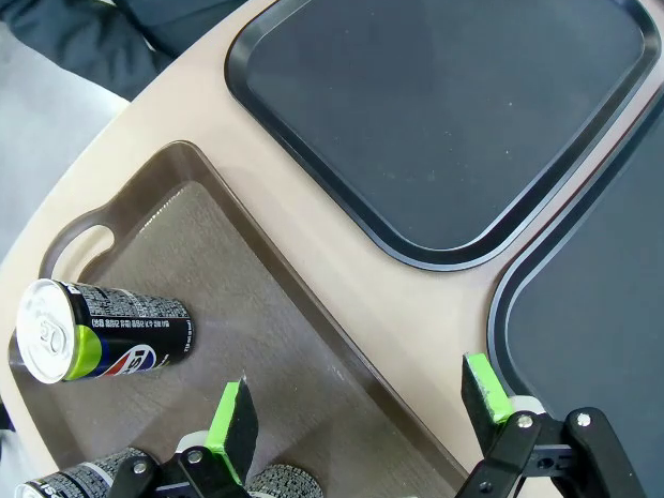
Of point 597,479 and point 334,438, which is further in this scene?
point 334,438

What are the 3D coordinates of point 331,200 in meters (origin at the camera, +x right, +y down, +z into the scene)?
(0.000, -0.032, 0.256)

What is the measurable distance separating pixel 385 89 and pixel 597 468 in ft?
0.844

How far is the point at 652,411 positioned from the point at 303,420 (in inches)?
10.14

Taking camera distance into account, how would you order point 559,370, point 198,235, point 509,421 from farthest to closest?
point 198,235, point 559,370, point 509,421

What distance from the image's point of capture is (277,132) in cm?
26.5

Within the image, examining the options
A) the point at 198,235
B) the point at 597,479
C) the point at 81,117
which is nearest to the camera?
the point at 597,479

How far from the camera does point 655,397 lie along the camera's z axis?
195 mm

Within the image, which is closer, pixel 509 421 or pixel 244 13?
pixel 509 421

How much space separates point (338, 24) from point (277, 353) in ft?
0.834

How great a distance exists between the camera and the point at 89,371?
0.158m

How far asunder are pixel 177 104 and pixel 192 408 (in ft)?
0.784

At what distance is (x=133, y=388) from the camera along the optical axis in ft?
0.850

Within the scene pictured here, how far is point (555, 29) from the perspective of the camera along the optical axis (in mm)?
247

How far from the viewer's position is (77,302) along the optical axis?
15.2 cm

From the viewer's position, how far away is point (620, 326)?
210 millimetres

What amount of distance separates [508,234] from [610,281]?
3.31 inches

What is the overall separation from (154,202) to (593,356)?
1.105ft

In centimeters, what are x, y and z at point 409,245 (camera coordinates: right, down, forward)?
(4.9, -0.2, 24.1)

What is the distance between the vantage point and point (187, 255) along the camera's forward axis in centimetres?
26.6

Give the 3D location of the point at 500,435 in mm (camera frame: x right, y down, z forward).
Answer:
(42, 46, 82)

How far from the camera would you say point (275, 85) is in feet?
0.902

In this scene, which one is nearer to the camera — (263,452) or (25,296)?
(25,296)
